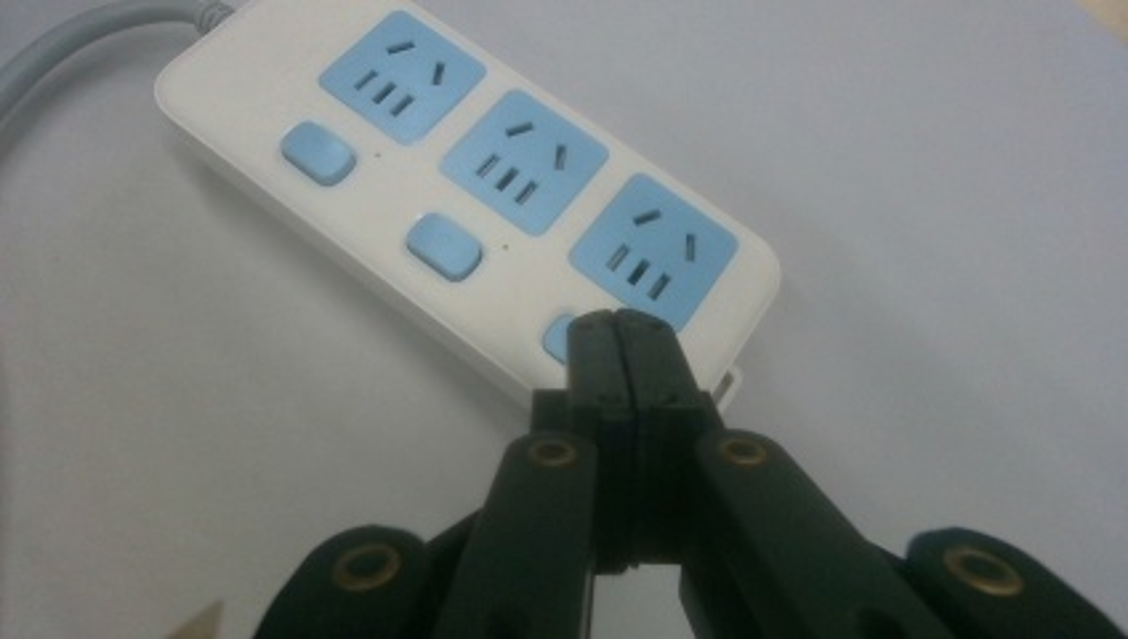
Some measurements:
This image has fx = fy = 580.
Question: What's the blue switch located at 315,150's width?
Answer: 0.5 inches.

